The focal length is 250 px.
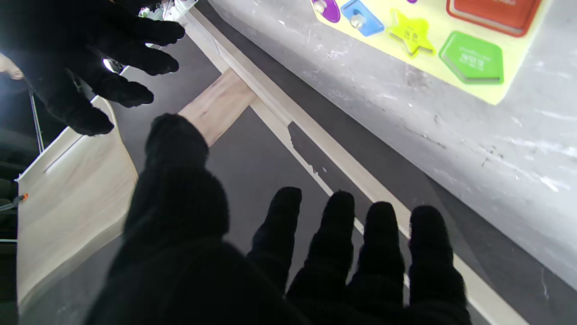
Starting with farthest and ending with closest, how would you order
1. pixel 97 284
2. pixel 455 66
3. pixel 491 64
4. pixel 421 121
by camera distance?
pixel 97 284 > pixel 421 121 > pixel 455 66 > pixel 491 64

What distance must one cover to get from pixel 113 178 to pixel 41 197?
0.35 m

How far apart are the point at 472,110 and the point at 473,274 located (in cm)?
32.1

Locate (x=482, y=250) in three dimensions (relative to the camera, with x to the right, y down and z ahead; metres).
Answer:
(0.318, 0.152, 0.404)

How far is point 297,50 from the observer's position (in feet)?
1.64

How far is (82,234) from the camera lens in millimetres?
689

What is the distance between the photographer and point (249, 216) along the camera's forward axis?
603mm

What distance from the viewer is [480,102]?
8.23 inches

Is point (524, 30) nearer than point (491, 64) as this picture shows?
Yes

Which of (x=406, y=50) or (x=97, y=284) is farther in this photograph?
(x=97, y=284)

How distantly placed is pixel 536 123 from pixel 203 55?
0.90 meters

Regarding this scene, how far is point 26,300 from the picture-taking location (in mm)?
693

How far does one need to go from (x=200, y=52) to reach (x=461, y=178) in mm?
860

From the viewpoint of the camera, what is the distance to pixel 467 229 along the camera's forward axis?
1.384 feet

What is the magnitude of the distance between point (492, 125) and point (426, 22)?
11.3 cm

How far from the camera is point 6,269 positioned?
772mm

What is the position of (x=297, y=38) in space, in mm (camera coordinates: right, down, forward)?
(13, -217, 441)

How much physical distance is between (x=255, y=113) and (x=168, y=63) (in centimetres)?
49.2

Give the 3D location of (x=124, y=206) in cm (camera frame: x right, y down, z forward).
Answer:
(-45.2, 12.9, 66.3)

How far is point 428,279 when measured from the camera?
10.3 centimetres

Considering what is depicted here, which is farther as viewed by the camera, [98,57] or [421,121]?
[421,121]

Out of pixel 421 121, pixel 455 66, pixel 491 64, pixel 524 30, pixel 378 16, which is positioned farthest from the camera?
pixel 421 121

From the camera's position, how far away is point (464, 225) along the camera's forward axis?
42.5 cm
